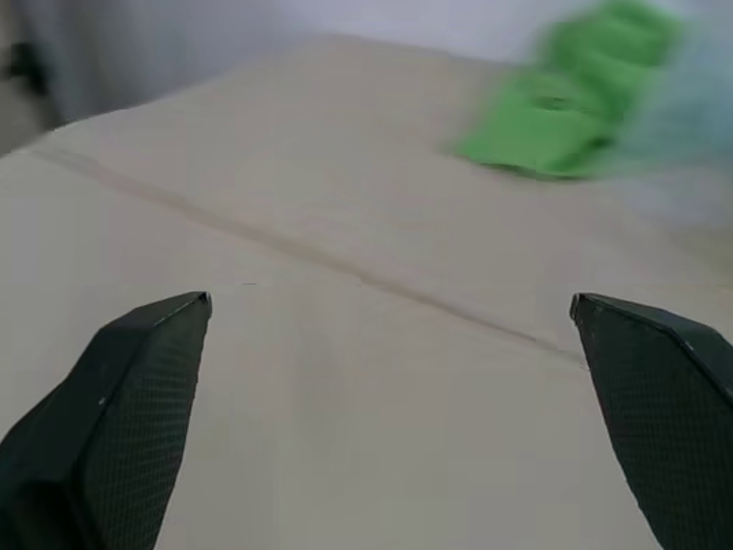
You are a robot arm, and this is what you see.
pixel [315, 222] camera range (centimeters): 31.9
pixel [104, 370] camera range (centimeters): 6.8
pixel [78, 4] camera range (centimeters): 82.4
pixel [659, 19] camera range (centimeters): 47.9
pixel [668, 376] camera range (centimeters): 7.4
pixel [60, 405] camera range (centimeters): 6.3
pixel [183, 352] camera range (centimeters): 8.9
